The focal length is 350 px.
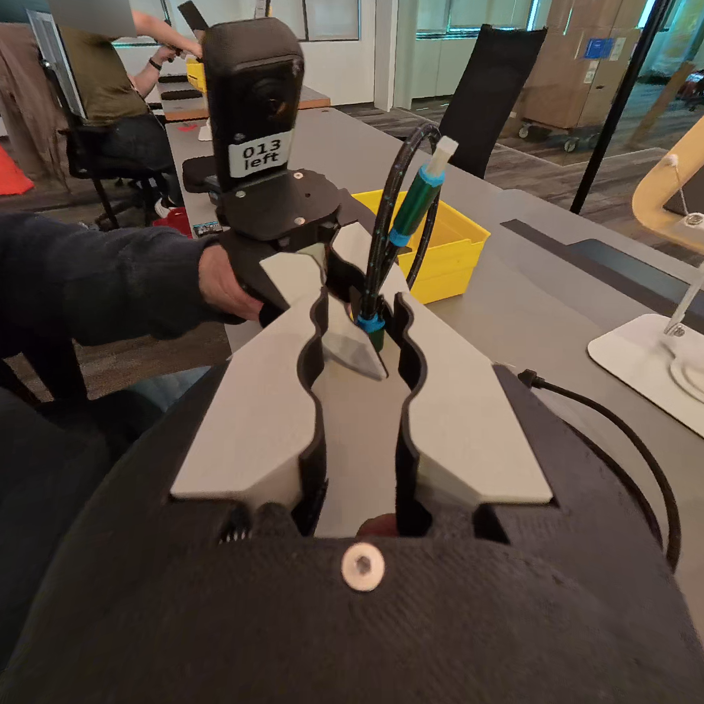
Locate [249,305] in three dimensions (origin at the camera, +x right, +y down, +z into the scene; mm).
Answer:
(-74, -36, 251)

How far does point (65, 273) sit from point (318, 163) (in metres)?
0.883

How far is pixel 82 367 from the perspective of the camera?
54.84 inches

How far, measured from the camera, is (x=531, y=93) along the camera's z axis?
130.11 inches

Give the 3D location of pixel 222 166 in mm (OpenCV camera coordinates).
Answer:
(-76, -111, 200)

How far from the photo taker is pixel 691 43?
3.741 meters

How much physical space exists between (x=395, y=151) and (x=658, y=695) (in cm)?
126.9

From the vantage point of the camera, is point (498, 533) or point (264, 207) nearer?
point (498, 533)

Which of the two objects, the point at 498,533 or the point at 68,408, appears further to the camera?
the point at 68,408

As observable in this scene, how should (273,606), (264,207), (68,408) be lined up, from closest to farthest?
(273,606), (264,207), (68,408)

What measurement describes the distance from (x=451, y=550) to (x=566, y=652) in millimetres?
16

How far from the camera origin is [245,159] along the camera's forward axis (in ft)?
0.645

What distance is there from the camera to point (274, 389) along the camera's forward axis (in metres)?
0.086

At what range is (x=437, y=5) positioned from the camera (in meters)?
4.102

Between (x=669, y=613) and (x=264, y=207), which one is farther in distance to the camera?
(x=264, y=207)

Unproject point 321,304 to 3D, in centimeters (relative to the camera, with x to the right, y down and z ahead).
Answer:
(-1.1, -1.7, 12.0)

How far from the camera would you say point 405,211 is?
0.138 m

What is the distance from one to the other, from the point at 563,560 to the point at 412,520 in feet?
0.853

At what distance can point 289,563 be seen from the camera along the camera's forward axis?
5.3 centimetres

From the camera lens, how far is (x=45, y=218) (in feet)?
1.046

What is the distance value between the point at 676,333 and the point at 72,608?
0.592 m

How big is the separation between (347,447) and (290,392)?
0.286 m

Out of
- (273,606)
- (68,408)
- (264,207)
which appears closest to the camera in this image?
(273,606)
